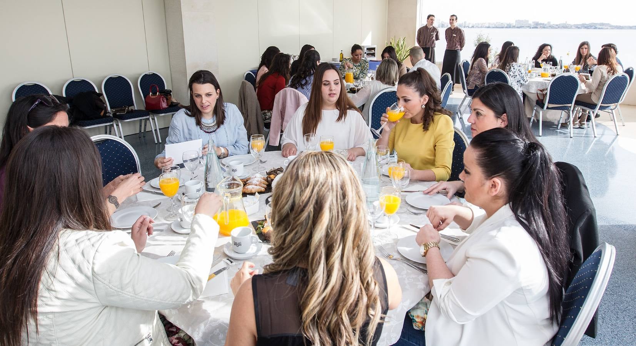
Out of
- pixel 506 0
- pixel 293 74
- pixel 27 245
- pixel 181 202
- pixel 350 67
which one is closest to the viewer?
pixel 27 245

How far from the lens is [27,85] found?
4.73 meters

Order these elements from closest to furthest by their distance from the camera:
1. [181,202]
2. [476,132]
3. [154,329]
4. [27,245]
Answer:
[27,245] < [154,329] < [181,202] < [476,132]

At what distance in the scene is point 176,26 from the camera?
5848 millimetres

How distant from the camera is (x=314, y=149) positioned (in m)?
2.38

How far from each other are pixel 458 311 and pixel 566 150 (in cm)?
517

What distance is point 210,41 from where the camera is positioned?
602 centimetres

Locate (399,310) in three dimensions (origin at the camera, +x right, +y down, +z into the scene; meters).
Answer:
(0.25, 0.42, 1.22)

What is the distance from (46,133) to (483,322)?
140 centimetres

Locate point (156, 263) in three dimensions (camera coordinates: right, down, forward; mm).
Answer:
(-446, 249, 1108)

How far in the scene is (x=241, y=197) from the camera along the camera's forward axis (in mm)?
1542

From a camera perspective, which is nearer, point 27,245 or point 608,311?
point 27,245

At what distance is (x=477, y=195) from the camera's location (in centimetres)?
140

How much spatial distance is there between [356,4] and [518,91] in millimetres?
4886

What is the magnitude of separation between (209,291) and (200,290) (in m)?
0.08

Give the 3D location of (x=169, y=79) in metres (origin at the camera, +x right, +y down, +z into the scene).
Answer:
(-2.32, -1.47, 6.27)

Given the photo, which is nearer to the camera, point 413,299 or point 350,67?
point 413,299

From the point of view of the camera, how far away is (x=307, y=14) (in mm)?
8406

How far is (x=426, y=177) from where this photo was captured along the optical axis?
2217 mm

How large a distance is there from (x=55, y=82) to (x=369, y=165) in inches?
195

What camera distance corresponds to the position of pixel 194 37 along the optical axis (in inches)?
231

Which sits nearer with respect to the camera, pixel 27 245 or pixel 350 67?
pixel 27 245

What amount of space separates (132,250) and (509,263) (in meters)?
1.05
